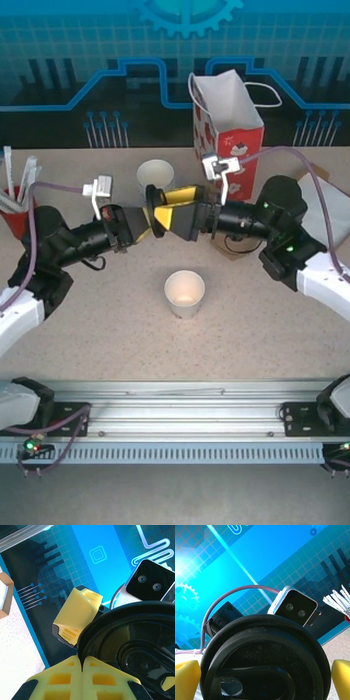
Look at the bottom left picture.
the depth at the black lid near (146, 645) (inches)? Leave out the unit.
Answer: 3.5
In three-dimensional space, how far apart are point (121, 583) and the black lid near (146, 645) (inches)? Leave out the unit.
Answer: 26.7
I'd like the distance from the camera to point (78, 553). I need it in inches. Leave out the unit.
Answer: 28.8
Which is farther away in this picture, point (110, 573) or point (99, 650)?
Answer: point (110, 573)
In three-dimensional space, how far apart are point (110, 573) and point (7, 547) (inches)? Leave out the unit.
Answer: 22.3
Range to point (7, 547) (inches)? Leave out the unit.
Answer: 28.9
